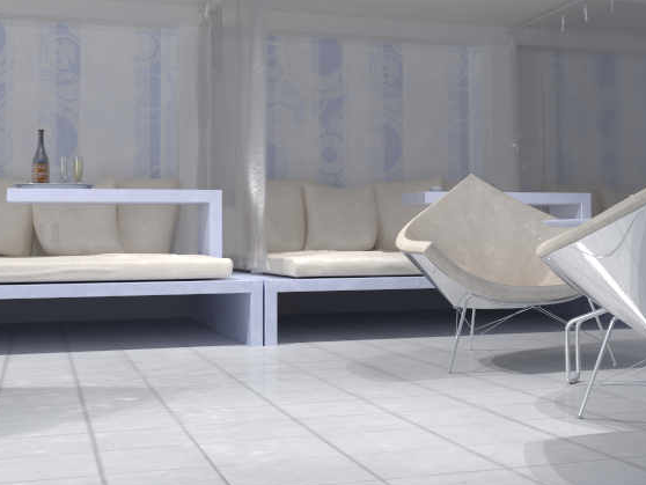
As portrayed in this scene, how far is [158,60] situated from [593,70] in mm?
2821

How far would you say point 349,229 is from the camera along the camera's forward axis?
6.68 m

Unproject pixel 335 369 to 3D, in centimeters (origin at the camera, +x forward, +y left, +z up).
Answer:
(383, -5, -47)

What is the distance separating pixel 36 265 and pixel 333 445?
245cm

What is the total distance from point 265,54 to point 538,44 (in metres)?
2.63

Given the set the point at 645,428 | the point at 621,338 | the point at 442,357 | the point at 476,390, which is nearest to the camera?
the point at 645,428

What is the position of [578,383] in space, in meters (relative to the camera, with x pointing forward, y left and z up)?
(3.35, -0.84, -0.46)

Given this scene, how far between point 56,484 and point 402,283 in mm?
2948

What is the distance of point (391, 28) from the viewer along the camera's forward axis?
7.02 m

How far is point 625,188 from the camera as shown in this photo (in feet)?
19.0

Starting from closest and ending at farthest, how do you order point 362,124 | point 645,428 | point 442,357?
point 645,428 → point 442,357 → point 362,124

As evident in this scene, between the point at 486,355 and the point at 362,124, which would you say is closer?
the point at 486,355

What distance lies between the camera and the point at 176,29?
6824 millimetres

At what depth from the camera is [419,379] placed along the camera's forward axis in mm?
3536

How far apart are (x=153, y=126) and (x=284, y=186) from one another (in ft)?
3.09

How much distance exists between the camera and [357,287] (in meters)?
4.84

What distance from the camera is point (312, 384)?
3.44m

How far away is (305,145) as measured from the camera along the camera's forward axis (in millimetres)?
7069

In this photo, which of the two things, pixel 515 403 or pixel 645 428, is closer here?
pixel 645 428

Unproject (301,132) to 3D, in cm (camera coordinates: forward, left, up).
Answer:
(706, 15, 76)

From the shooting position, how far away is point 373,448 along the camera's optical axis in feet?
7.81

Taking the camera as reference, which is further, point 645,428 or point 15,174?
point 15,174

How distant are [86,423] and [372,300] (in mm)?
4291
